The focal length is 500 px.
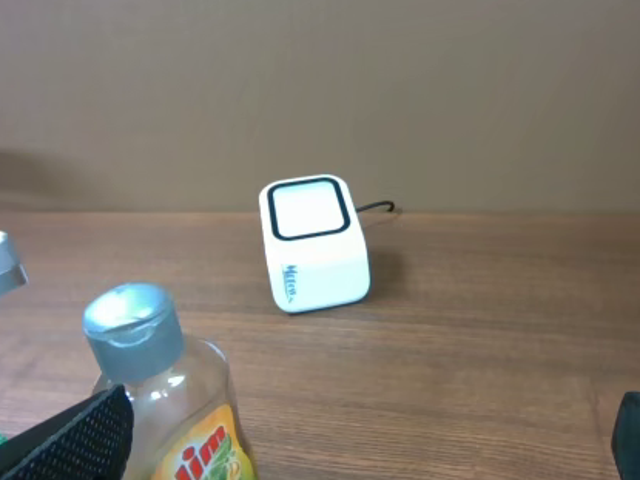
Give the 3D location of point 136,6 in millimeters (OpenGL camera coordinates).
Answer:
(-215, 277, -611)

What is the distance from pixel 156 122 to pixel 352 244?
1.214 ft

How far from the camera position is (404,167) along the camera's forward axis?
608mm

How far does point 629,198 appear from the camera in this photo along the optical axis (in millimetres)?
543

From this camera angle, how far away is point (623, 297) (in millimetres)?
412

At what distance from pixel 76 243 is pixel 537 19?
23.92 inches

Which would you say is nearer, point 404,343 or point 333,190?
point 404,343

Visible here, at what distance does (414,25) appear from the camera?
1.730 ft

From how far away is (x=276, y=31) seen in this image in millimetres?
575

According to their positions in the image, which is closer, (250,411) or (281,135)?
(250,411)

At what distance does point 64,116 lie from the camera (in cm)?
71.6

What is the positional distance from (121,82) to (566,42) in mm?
538

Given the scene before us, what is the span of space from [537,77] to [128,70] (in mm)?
496

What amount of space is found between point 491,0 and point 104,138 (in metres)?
0.529

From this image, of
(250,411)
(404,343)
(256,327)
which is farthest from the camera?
(256,327)

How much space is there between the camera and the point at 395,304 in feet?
1.482

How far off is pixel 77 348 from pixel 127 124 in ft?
1.127

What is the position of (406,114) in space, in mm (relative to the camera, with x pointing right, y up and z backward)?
(102, 146, -576)

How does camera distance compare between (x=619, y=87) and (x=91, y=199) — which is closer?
(x=619, y=87)

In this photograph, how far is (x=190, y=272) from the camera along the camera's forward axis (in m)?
0.560

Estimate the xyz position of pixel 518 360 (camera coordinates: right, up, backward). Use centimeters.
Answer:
(15.0, -9.1, -36.4)

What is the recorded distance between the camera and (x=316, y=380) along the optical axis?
0.377 metres

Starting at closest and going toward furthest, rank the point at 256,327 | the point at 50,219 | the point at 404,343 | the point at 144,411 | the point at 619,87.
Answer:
the point at 144,411 < the point at 404,343 < the point at 256,327 < the point at 619,87 < the point at 50,219
